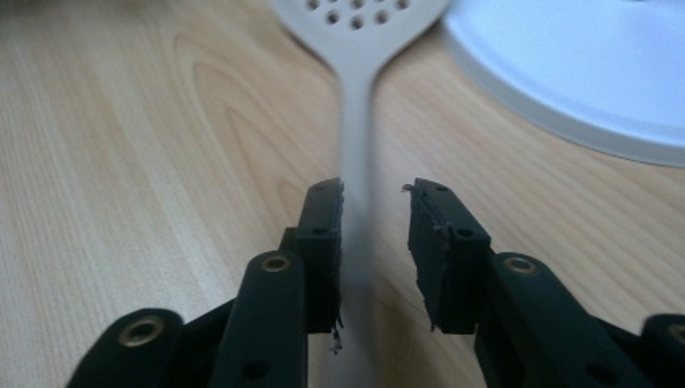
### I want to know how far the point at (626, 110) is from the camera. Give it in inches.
5.8 inches

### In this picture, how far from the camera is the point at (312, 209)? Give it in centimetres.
8.6 centimetres

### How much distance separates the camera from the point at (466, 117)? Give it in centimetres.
16.2 centimetres

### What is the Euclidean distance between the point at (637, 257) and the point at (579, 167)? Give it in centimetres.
4.0 centimetres

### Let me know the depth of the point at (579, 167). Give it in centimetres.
14.7 centimetres

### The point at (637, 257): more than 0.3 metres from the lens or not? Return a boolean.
False

